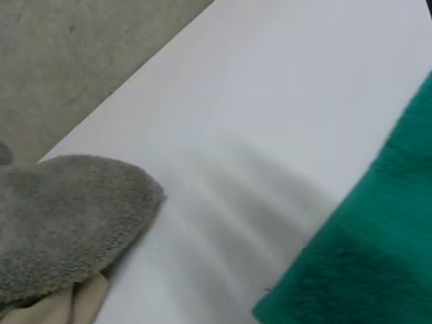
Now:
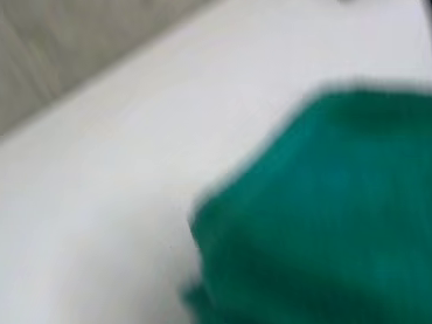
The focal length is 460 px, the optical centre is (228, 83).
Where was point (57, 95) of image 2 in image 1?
out of view
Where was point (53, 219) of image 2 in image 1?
[294, 57]
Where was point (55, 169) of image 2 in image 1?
[267, 26]
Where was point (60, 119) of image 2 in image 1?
out of view
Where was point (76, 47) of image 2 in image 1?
out of view
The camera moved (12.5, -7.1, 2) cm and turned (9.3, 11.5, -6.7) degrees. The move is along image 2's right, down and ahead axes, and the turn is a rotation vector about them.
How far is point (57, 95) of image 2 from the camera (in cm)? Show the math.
Match in image 1: out of view, so can't triangulate
Depth by eye ≈ 67.0 cm
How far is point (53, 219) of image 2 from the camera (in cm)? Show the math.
Match in image 1: (294, 57)
Lens distortion: small
With the camera's turn undone = (294, 57) rotated by (-9.3, -11.5, 6.7) degrees = (199, 134)
Disparity in x = 199 − 53 = 146 px
Pixels from centre = 199 − 228 = -29 px
Depth = (focal length × move right − pixels from centre × move ahead) ÷ disparity = (460 × 12.5 − (-29) × 2) ÷ 146 = (5750 − (-58)) ÷ 146 = 5808 ÷ 146 = 39.8 cm
